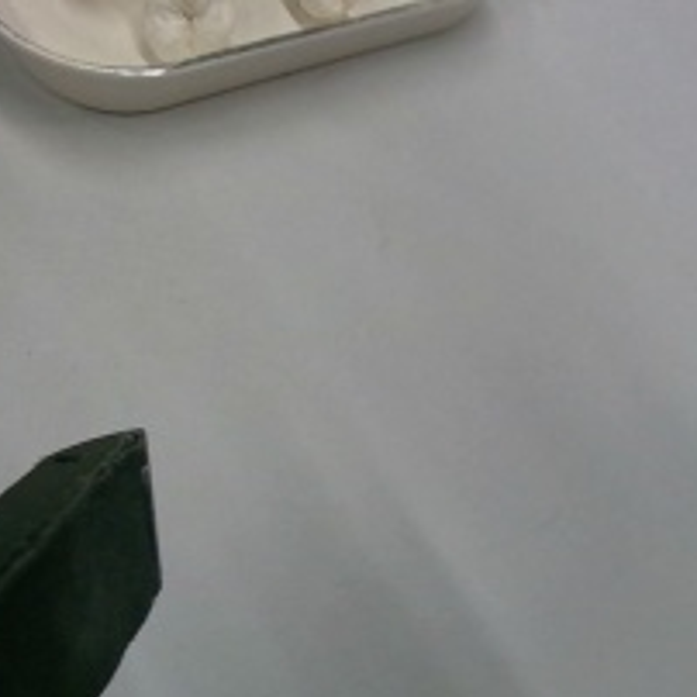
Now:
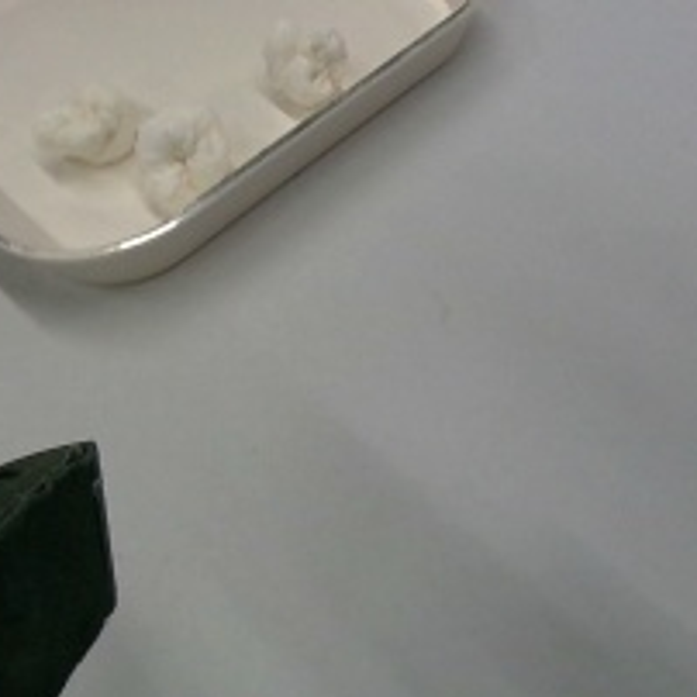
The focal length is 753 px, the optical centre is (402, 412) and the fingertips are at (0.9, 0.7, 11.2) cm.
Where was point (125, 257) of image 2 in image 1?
[107, 83]
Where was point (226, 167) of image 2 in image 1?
[224, 40]
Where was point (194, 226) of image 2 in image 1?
[184, 80]
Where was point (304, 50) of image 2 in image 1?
out of view
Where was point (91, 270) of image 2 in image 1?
[71, 81]
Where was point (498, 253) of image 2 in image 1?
[441, 209]
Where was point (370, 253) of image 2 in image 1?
[332, 169]
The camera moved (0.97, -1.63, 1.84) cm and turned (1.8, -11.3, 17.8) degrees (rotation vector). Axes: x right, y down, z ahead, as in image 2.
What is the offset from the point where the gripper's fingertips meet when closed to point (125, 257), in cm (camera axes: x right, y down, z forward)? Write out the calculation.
Match in image 1: (107, 83)
Lens distortion: small
Corrected for the turn = (107, 83) rotated by (-1.8, 11.3, -17.8) degrees = (193, 206)
Shift in x = 193 - 125 = 68 px
Pixels from centre = 193 - 402 = -209 px
Depth = (focal length · move right - pixels from centre · move ahead) / shift = (753 · 0.97 - (-209) · 1.84) / 68 = (730.41 - (-384.56)) / 68 = 1114.97 / 68 = 16.4 cm
Right of the camera = (x - centre x) · depth / focal length = (125 - 402) · 16.4 / 753 = -6.0 cm
Down from the camera = (y - centre y) · depth / focal length = (257 - 412) · 16.4 / 753 = -3.4 cm
Offset = (right, down, depth) - fingertips = (-6.0, -3.4, 16.4) - (0.9, 0.7, 11.2) = (-6.9, -4.1, 5.2) cm
Between the fingers? no
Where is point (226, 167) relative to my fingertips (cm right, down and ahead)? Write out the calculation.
Match in image 1: (224, 40)
Lens distortion: small
Corrected for the turn = (224, 40) rotated by (-1.8, 11.3, -17.8) degrees = (280, 128)
Shift in x = 280 - 226 = 54 px
Pixels from centre = 280 - 402 = -122 px
Depth = (focal length · move right - pixels from centre · move ahead) / shift = (753 · 0.97 - (-122) · 1.84) / 54 = (730.41 - (-224.48)) / 54 = 954.89 / 54 = 17.7 cm
Right of the camera = (x - centre x) · depth / focal length = (226 - 402) · 17.7 / 753 = -4.1 cm
Down from the camera = (y - centre y) · depth / focal length = (167 - 412) · 17.7 / 753 = -5.8 cm
Offset = (right, down, depth) - fingertips = (-4.1, -5.8, 17.7) - (0.9, 0.7, 11.2) = (-5.0, -6.5, 6.5) cm
Between the fingers? no
